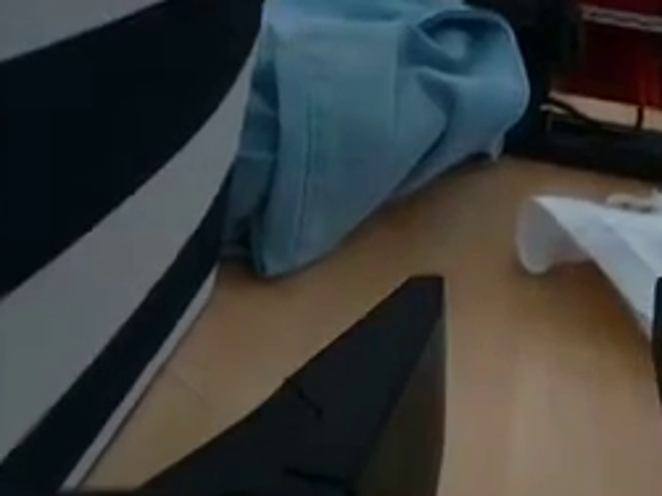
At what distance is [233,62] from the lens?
330mm

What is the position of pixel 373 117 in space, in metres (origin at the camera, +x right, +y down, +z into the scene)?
(0.026, -0.078, 0.508)

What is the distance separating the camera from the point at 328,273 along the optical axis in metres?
0.530

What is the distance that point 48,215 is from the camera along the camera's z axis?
9.36 inches

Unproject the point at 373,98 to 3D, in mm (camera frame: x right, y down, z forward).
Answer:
(26, -89, 509)

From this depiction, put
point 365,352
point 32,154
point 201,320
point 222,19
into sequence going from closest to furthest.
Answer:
point 365,352 < point 32,154 < point 222,19 < point 201,320

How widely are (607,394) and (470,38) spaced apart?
0.271m

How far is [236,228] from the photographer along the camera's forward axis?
1.697 ft

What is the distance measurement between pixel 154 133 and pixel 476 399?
237mm

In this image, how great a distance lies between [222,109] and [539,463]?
218 mm

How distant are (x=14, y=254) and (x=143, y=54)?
0.208ft

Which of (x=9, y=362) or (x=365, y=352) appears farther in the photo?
(x=9, y=362)

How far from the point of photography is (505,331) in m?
0.490

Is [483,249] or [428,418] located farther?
[483,249]

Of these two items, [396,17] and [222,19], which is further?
[396,17]

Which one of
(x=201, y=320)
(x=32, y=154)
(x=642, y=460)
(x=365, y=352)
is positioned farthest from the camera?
(x=201, y=320)

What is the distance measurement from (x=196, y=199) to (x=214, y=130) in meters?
0.030

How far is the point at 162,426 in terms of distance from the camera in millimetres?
413

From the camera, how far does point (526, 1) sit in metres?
0.613

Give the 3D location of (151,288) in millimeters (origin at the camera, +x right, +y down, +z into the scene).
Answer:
(-66, 15, 345)

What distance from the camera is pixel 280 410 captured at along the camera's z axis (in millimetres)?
73

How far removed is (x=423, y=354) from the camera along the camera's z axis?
82mm

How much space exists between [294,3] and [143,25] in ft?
1.261
